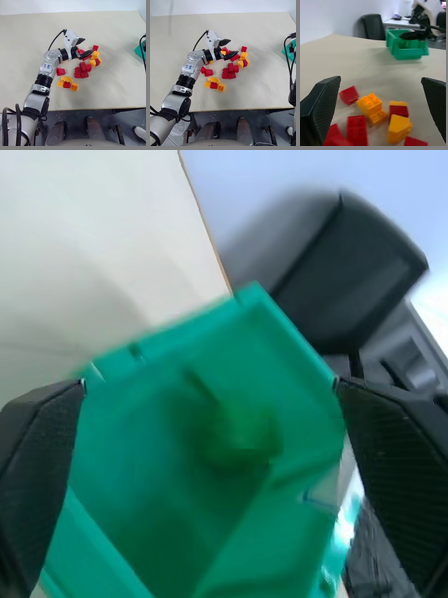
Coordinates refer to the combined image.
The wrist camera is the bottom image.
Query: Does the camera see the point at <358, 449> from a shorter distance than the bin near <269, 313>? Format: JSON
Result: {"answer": true}
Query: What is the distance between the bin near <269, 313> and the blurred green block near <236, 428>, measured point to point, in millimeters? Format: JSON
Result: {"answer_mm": 92}
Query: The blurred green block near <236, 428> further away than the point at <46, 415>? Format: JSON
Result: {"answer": true}
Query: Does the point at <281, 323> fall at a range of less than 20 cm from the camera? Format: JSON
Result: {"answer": false}
